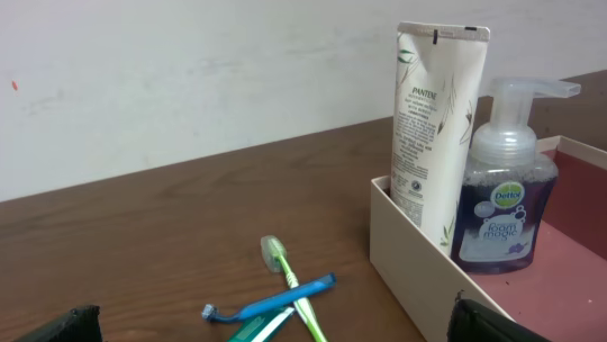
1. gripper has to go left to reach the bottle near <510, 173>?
No.
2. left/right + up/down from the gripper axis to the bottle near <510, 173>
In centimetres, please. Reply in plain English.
To center the bottle near <510, 173> on the tool axis, the gripper moves 18.3 cm right and 3.6 cm down.
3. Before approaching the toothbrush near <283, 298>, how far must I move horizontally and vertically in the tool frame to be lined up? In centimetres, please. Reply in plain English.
The in-plane displacement from the gripper axis to the toothbrush near <283, 298> amounts to 1.3 cm right and 14.7 cm down.
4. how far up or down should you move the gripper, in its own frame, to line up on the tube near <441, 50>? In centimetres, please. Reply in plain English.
The gripper's vertical error to the tube near <441, 50>, expressed in its own frame, is 5.2 cm up.
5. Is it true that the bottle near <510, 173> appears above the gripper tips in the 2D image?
Yes.
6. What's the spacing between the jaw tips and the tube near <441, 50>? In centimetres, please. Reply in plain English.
The separation between the fingertips and the tube near <441, 50> measures 20.6 cm.
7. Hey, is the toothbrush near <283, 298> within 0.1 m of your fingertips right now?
No.
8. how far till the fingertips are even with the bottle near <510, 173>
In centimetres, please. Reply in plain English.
The forward offset of the bottle near <510, 173> from the gripper's fingertips along the tool axis is 18.2 cm.
